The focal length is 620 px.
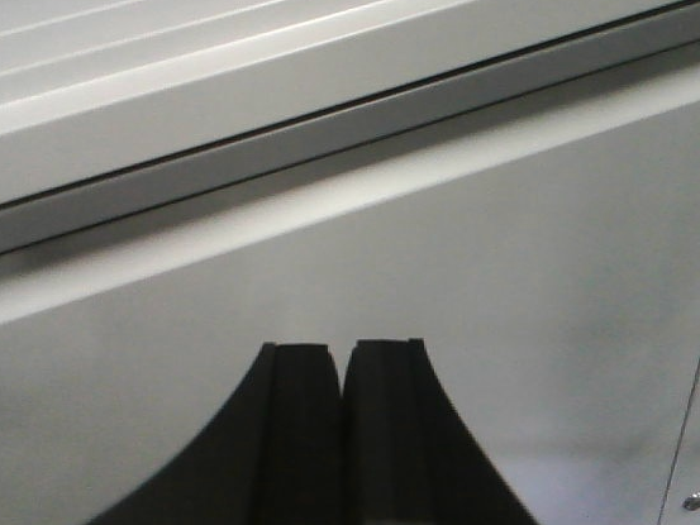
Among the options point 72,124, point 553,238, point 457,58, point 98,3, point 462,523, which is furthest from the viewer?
point 553,238

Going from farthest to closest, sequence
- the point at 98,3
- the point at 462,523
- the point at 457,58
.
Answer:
the point at 98,3
the point at 457,58
the point at 462,523

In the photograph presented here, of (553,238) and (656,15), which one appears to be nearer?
(656,15)

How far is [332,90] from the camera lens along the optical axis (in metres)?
0.22

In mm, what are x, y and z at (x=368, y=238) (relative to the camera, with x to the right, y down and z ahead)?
(8, -10, 264)

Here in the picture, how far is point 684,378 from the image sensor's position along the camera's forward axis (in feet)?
1.32

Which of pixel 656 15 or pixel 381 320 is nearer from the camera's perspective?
pixel 656 15

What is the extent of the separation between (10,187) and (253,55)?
0.307 feet

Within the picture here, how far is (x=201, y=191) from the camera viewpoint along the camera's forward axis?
23.7cm

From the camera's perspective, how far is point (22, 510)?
30.4 cm

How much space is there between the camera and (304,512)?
7.4 cm

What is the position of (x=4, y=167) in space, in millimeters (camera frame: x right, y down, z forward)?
(-114, -31, 205)

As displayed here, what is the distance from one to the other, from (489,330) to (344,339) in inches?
3.05

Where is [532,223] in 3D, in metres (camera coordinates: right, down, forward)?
(0.083, -0.018, 0.284)

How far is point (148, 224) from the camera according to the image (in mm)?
244

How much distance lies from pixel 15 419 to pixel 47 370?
0.03 m

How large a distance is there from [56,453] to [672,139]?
1.015 feet

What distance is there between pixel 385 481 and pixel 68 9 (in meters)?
0.26

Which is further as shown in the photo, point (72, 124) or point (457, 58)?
point (457, 58)

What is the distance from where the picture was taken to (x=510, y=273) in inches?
11.84

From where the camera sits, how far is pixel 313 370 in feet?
0.34

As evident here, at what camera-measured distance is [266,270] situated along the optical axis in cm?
25.9

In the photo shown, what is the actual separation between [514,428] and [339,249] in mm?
188
